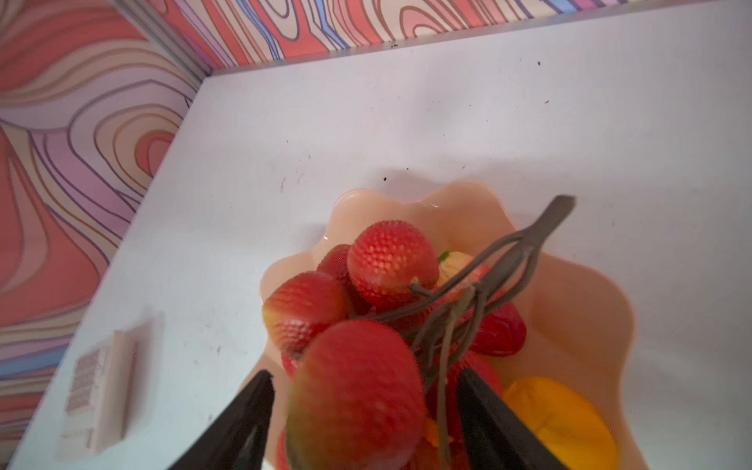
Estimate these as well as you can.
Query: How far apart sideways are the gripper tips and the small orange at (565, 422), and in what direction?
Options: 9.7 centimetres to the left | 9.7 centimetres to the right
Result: 9.7 centimetres to the right
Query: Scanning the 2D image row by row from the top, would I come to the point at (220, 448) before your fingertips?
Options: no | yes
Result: no
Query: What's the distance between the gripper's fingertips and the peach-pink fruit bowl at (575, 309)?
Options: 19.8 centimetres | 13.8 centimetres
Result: 13.8 centimetres
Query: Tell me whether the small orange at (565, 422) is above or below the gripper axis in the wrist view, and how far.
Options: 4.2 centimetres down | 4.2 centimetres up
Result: 4.2 centimetres down
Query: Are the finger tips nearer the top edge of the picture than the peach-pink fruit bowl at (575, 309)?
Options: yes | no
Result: no
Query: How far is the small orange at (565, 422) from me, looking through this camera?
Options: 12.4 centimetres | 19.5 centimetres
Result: 12.4 centimetres
